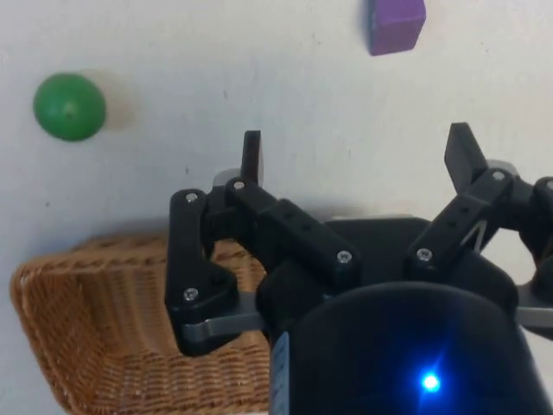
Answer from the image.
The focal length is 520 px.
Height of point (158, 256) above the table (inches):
2
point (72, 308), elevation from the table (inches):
1
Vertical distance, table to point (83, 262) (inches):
2
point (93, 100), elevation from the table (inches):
1
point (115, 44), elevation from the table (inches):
0
